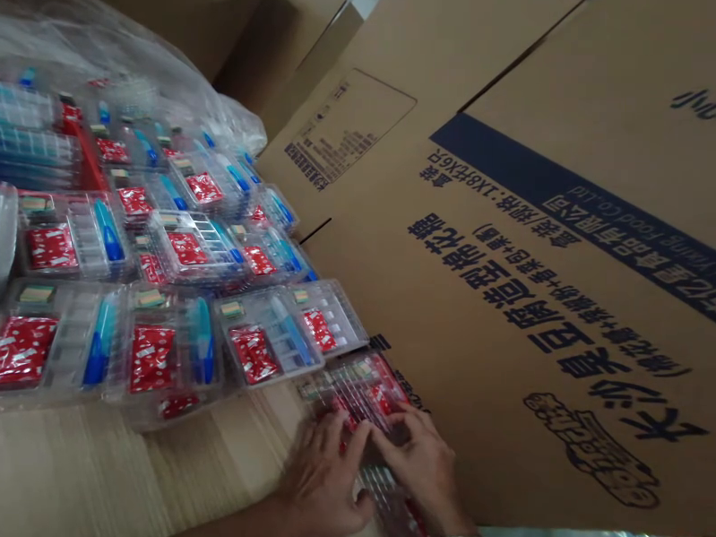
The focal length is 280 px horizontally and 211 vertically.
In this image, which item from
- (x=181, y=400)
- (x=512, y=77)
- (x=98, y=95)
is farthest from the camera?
(x=512, y=77)

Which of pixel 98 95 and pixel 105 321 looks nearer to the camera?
pixel 105 321

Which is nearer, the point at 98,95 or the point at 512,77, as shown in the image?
the point at 98,95

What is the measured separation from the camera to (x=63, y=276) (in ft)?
0.779

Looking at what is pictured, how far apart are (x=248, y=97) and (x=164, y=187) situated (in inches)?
27.64

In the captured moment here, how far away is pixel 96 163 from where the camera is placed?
0.357 metres

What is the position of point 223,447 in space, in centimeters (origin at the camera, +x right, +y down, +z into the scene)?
(-15.5, 27.9, 30.8)

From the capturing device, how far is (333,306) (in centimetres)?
47.0

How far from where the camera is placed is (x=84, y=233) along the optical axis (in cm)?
27.6

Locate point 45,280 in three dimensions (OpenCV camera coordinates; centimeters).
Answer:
(-32.4, 1.8, 22.3)

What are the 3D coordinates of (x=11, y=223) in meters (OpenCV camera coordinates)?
(-0.317, -0.055, 0.187)

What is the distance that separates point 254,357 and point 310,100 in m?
0.737

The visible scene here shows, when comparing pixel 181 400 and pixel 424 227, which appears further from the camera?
pixel 424 227

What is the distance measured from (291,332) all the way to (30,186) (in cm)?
43.3

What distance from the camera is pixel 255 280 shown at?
0.424 m

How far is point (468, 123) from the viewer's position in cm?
45.7

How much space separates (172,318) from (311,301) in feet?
0.707

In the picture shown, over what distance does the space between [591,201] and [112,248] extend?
564mm

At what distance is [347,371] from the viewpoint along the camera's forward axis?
0.448 meters

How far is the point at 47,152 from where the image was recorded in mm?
262

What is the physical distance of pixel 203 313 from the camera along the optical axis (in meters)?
0.305

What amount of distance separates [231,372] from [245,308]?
0.106 meters

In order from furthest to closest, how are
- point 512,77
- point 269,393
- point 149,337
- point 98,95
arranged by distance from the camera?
point 512,77
point 98,95
point 269,393
point 149,337
